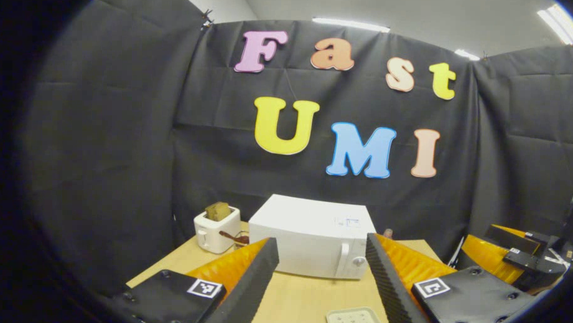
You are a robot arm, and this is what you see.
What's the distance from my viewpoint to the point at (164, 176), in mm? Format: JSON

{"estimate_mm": 1013}

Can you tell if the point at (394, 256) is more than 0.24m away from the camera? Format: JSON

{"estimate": false}

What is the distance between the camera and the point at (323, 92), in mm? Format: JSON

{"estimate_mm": 1008}

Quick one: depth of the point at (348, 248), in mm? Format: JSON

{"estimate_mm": 572}

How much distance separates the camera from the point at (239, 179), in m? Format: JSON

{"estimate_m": 1.096}

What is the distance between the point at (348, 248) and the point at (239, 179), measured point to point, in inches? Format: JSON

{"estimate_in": 28.5}

